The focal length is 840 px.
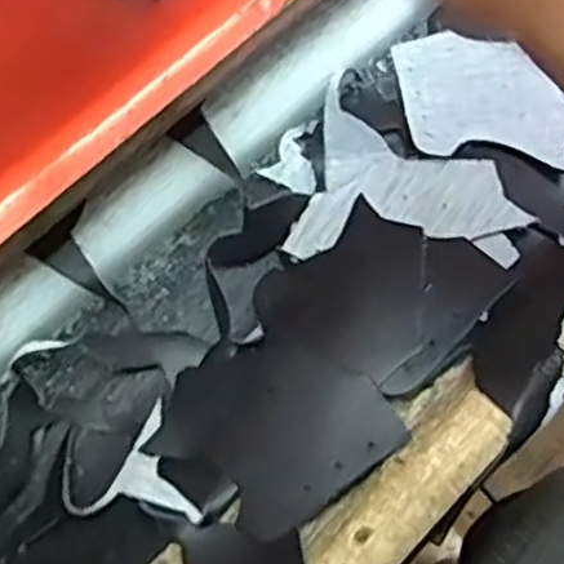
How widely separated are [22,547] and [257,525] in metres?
0.13

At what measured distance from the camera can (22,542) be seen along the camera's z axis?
0.48 metres

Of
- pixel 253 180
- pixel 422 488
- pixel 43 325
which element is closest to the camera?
pixel 422 488

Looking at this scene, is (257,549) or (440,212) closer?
(257,549)

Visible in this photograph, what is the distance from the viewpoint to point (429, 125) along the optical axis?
0.53 m

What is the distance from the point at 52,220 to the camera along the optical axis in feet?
1.52

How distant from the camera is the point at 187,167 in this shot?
503 mm

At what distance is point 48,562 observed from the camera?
0.47m

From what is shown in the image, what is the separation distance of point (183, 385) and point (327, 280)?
0.10m

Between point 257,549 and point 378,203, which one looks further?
point 378,203

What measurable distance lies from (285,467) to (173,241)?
16.3cm

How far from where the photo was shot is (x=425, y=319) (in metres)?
0.47

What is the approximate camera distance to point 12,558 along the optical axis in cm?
47.5

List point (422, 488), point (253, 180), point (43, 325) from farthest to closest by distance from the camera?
point (253, 180), point (43, 325), point (422, 488)

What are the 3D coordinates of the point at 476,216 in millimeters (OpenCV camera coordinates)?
(117, -40, 499)

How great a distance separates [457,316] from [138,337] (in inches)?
7.37

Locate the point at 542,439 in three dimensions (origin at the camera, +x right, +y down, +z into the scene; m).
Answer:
(0.408, 0.246, 1.310)

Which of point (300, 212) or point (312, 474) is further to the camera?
point (300, 212)

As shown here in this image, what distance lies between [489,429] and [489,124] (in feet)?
0.64

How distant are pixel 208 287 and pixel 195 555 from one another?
6.02 inches

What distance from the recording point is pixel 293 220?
1.713ft

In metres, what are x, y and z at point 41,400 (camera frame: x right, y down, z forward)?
(-0.140, 0.069, 0.500)

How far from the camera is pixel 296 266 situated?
0.51 meters
